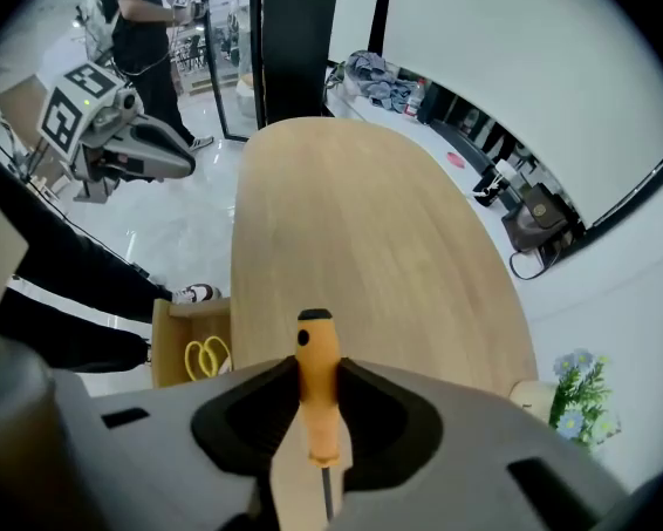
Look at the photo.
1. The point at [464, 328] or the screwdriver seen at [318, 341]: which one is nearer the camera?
the screwdriver seen at [318, 341]
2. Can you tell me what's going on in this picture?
A gripper holds an orange-handled tool in front of a wooden tabletop with an open drawer beside it, while another gripper and people's legs are visible on the left and a bag and flowers on the right.
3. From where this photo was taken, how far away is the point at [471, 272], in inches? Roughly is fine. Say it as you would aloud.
ten inches
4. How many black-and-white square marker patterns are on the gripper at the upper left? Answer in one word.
Two
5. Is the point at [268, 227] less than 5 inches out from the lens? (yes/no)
no
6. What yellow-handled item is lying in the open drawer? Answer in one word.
Scissors
